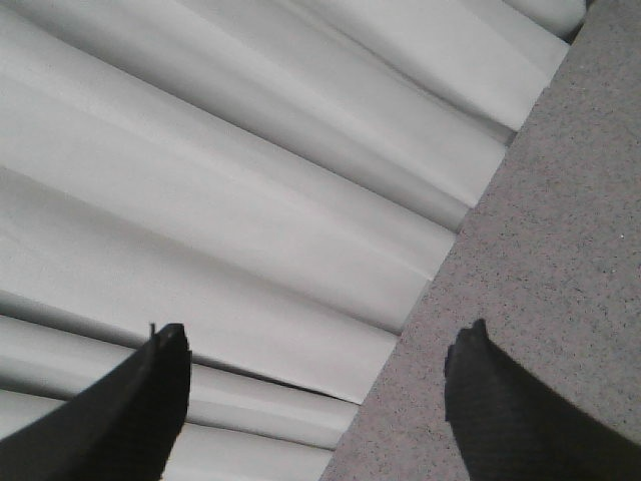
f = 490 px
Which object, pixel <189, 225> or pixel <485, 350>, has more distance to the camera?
pixel <189, 225>
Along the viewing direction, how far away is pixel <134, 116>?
~46.1 centimeters
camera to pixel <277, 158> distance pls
~51.6 centimeters
